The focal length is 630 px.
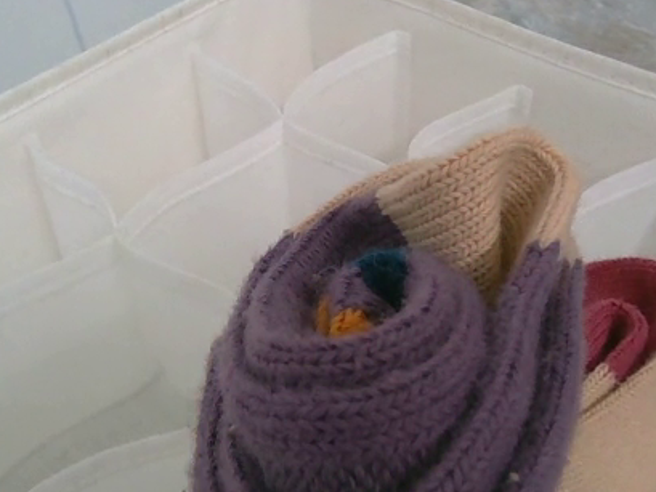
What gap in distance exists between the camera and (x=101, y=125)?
0.818 feet

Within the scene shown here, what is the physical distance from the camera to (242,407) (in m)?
0.067

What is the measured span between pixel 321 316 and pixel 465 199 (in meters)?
0.025

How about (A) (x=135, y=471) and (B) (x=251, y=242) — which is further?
(B) (x=251, y=242)

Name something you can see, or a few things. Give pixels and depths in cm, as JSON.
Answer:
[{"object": "rolled purple sock", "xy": [380, 447], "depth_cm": 6.3}, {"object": "white box", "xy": [60, 127], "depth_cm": 24.1}, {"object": "beige sock", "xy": [634, 431], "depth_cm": 13.5}]

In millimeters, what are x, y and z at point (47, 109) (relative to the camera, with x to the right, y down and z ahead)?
(-103, -50, 241)

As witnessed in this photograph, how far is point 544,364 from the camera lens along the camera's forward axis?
72 mm

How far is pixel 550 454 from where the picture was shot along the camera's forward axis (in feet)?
0.212

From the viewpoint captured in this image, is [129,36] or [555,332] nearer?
[555,332]

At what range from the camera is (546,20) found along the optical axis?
47.9 centimetres

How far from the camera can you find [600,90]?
0.221 metres

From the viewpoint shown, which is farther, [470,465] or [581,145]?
[581,145]

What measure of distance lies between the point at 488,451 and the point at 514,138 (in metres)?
0.045

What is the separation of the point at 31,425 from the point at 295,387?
0.197 meters

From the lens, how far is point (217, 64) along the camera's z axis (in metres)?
0.267

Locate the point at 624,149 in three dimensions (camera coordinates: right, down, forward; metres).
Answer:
(0.107, -0.035, 0.223)

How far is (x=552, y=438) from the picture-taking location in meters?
0.065

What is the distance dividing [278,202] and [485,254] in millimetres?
168
